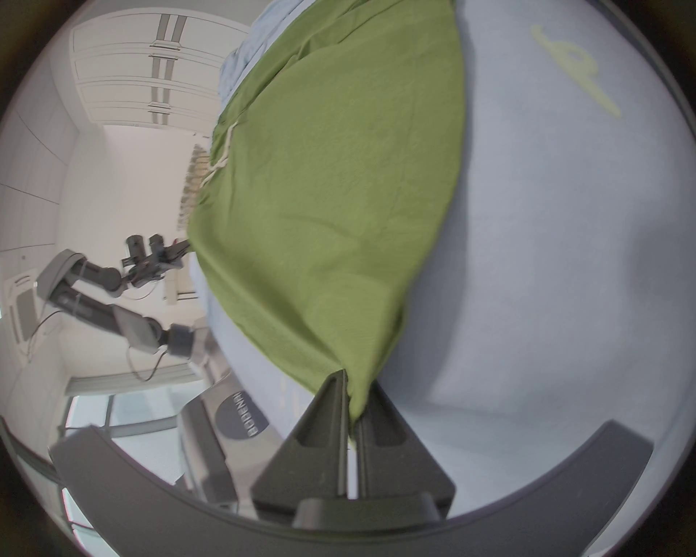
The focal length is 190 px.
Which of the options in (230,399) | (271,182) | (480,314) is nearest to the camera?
(480,314)

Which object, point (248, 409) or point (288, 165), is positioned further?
point (248, 409)

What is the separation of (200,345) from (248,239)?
0.374 meters

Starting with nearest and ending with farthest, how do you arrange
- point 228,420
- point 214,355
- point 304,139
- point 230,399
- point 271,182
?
point 304,139, point 271,182, point 228,420, point 230,399, point 214,355

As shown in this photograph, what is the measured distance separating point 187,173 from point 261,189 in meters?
0.459

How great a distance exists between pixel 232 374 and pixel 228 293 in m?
0.160

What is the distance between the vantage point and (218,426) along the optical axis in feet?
0.551

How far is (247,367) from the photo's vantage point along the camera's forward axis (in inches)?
8.29

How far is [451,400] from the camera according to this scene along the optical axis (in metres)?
0.065

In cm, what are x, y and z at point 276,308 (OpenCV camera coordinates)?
(-5.0, 2.1, 12.7)

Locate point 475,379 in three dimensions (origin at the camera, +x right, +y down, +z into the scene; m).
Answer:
(0.049, 0.039, 0.059)

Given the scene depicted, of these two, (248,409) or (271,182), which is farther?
(248,409)

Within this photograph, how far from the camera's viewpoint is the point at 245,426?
0.576ft

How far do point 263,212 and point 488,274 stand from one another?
0.156 m

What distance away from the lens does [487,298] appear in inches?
2.31

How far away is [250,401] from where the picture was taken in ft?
0.675

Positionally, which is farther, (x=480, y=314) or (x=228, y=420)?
(x=228, y=420)

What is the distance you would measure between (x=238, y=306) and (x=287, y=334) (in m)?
0.082

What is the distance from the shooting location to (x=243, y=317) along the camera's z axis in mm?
164

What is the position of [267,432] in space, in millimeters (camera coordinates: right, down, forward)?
(-93, 178, 171)

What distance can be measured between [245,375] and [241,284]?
0.489 feet

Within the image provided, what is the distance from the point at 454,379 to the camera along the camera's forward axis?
0.215ft

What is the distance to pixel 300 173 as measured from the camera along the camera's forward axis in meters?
0.114
